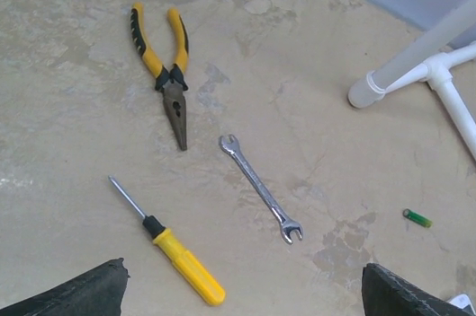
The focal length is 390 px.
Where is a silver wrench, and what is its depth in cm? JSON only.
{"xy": [229, 142], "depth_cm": 40.8}
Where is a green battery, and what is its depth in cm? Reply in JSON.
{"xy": [408, 214], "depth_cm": 49.9}
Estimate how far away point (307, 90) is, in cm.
48.9
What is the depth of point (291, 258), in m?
0.404
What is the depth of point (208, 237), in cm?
36.7
